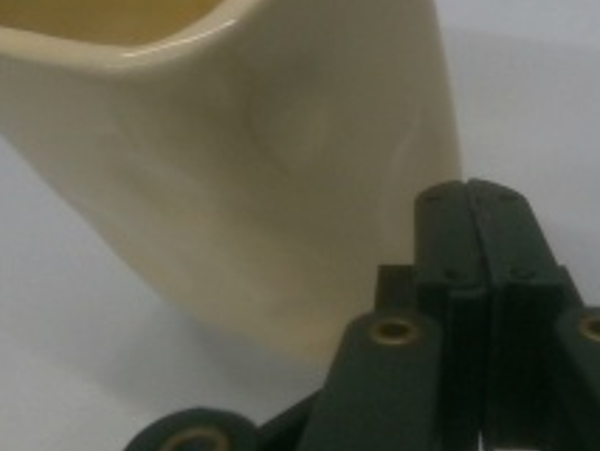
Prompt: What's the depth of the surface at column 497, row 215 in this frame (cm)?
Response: About 9.2 cm from the camera.

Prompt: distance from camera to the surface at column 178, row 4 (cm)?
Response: It's about 17.9 cm away.

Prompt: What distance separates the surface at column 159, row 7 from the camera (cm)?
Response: The depth is 17.7 cm.

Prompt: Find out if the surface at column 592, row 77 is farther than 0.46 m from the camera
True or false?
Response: false

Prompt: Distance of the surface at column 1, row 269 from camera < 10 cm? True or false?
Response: false

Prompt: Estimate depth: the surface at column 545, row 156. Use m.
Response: It's roughly 0.200 m from the lens.

